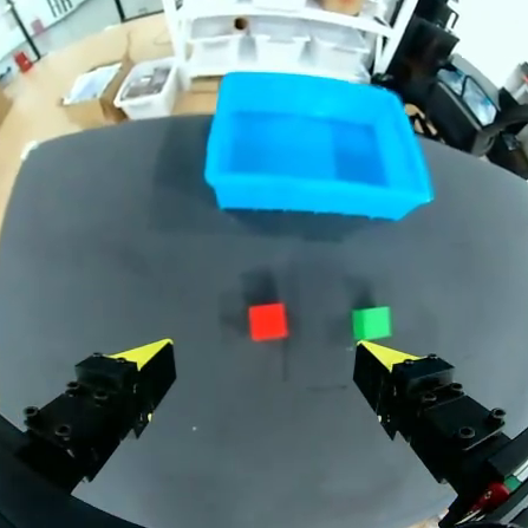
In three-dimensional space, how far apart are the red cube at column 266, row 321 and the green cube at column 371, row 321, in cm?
10.3 cm
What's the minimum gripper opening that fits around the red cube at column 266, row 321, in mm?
34 mm
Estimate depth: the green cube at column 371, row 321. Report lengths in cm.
22.2 cm
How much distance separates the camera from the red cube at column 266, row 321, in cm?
21.7 cm
